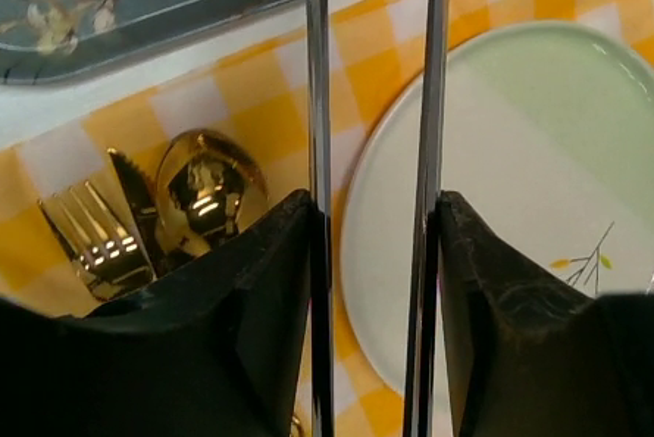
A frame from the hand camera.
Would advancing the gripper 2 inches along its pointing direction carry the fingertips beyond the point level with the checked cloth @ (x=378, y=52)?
No
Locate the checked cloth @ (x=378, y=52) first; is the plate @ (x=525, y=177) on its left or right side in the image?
right
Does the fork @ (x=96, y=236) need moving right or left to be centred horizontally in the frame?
right
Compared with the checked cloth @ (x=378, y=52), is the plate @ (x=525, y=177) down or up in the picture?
down
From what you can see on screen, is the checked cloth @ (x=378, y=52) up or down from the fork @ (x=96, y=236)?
up
